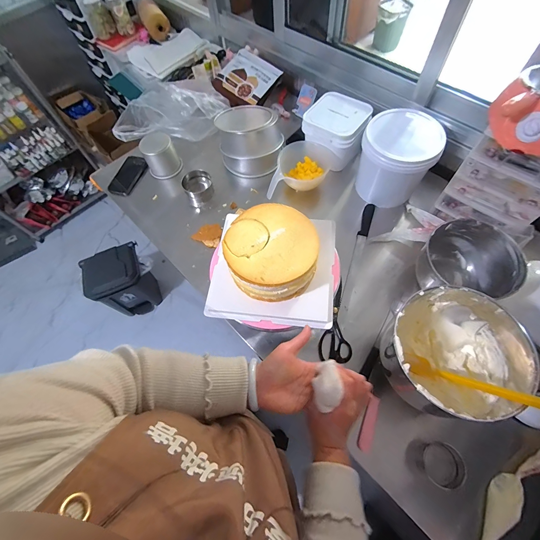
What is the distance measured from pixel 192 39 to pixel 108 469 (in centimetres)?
163.8

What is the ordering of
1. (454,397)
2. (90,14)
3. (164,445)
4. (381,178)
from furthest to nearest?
(90,14) > (381,178) > (454,397) > (164,445)

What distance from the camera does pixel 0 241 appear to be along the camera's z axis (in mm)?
1732

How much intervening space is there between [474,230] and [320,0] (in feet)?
3.550

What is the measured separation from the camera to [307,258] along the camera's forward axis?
54.2 cm

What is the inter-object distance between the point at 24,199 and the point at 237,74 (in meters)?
1.343

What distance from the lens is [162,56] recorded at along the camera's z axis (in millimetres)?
1256

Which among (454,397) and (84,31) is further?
(84,31)

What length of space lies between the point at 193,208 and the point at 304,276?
1.714ft

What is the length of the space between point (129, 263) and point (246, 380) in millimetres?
1057

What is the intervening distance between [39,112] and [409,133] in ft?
5.639

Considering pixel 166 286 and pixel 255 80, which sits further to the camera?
pixel 166 286

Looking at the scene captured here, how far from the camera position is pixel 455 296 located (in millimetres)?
559

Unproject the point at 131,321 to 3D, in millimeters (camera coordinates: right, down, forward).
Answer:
(-729, 272, 1500)

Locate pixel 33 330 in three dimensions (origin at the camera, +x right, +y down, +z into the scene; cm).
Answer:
(-125.9, 32.1, 152.4)

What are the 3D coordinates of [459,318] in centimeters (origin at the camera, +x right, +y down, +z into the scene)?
(39.8, 10.2, 60.1)

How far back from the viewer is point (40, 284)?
1612mm

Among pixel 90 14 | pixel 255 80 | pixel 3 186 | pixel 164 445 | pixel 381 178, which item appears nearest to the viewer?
pixel 164 445

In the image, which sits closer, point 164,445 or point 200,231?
point 164,445

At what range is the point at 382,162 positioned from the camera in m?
0.736

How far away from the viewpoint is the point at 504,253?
0.652 m

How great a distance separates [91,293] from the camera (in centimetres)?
120.7

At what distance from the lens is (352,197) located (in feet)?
3.151
